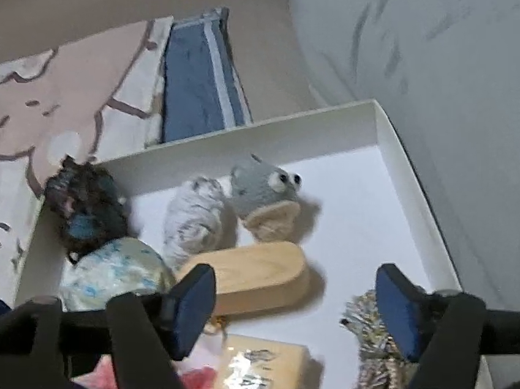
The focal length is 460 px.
The estimated depth of the shallow white box from the camera is 36 centimeters.
For the small grey knitted creature @ column 264, row 200, the width is 5 centimeters.
The z-distance from the camera to the small grey knitted creature @ column 264, row 200 is 34 centimeters.
